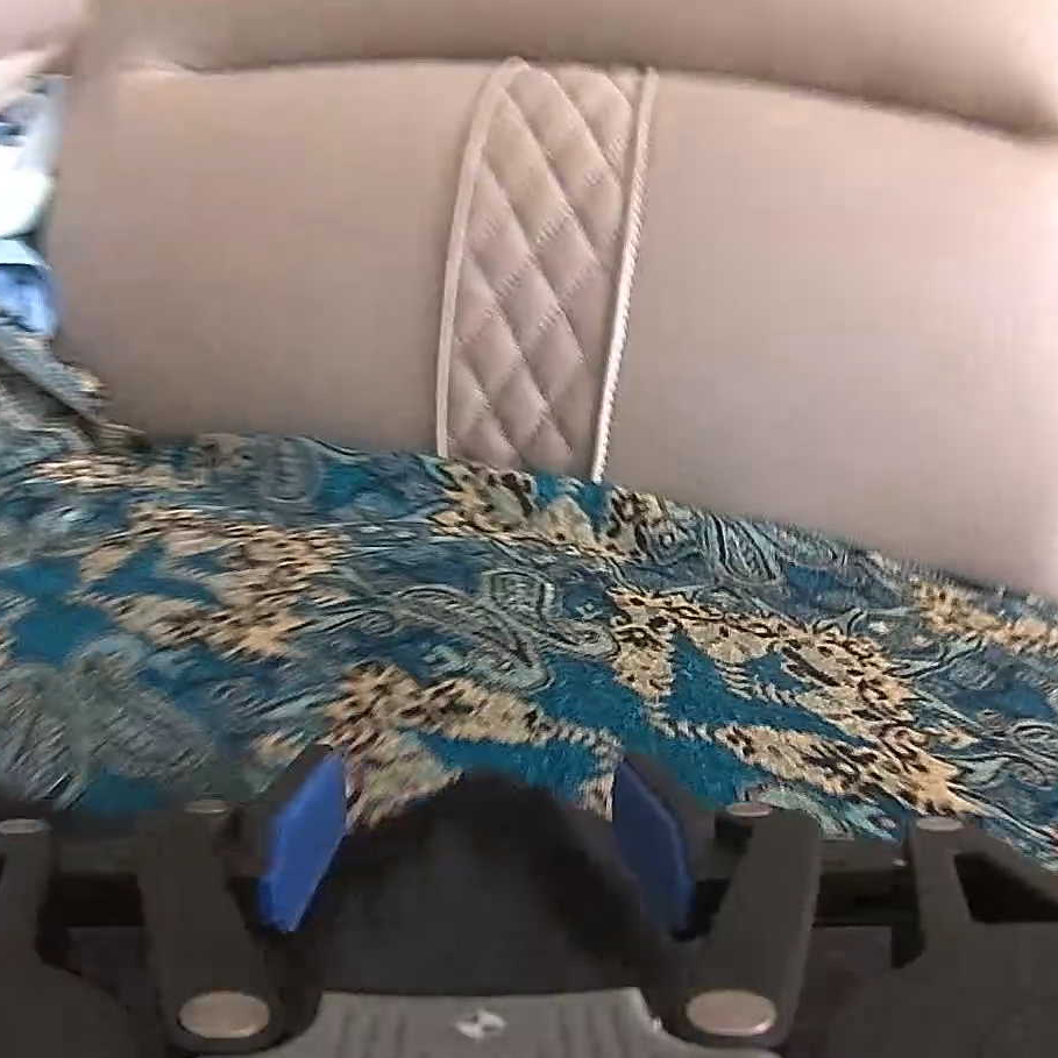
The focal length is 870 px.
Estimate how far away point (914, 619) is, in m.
0.337
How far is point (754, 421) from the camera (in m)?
0.399
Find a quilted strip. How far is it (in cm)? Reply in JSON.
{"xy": [545, 269], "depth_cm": 40.3}
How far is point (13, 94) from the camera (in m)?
0.588
